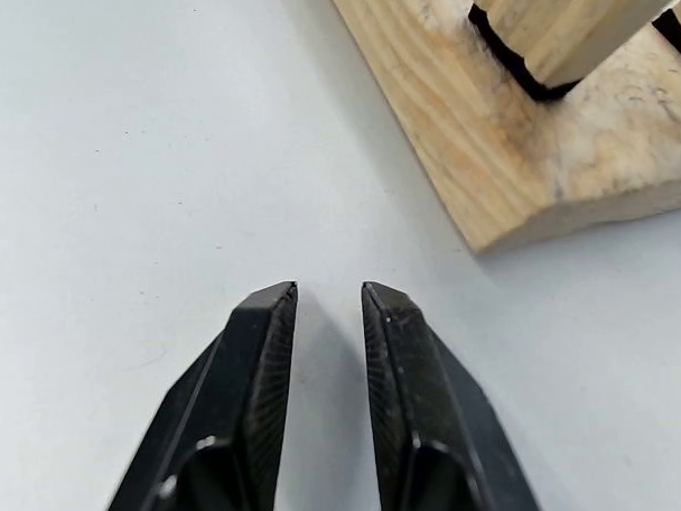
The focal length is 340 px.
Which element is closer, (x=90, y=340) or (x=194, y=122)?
(x=90, y=340)

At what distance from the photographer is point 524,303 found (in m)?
0.112

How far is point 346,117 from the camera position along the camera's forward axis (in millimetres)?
137

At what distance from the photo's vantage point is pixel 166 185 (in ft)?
0.378

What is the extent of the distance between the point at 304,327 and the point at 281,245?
28mm

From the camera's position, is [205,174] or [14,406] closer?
[14,406]

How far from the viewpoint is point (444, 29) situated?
0.339ft

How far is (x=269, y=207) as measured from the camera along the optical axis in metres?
0.117

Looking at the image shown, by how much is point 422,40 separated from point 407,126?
0.080 ft

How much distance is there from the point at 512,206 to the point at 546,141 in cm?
1.8

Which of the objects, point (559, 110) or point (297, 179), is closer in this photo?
point (559, 110)

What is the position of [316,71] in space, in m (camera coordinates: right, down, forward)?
(-0.010, -0.076, 0.145)

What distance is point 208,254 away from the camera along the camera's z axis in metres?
0.108

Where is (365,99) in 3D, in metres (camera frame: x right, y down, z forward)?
(0.010, -0.064, 0.143)

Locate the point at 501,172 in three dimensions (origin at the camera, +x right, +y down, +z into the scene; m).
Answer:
(0.041, -0.021, 0.088)

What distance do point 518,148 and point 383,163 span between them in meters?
0.053

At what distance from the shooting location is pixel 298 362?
0.316 feet

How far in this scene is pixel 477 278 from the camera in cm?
11.4

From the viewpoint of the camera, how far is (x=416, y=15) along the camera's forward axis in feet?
0.356

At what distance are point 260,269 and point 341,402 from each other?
0.047 metres

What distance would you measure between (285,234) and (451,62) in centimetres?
7.0
